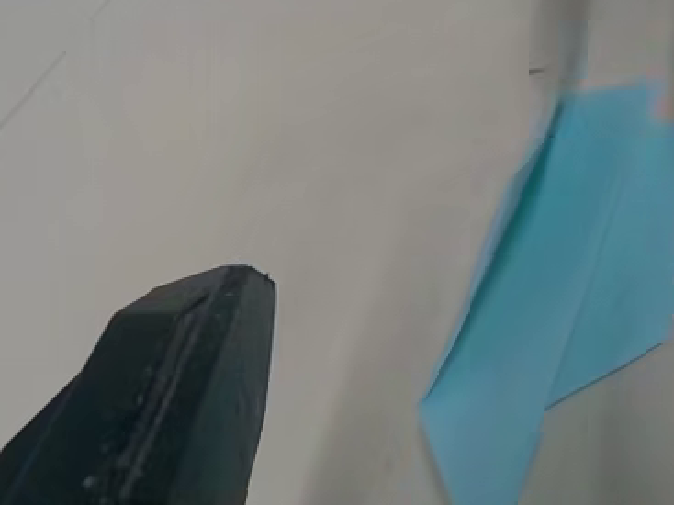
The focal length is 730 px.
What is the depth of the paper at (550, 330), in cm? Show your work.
Actual size ≈ 4.6 cm
Opposite edges: (470, 298), (628, 361)
Apparent size = √((628 − 470)² + (361 − 298)²) = 170 px
Distance from the camera = focal length × actual size ÷ apparent size = 730 × 4.6 ÷ 170 = 19.8 cm
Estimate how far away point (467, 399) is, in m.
0.186
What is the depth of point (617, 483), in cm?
16.1
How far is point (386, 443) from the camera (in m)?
0.185
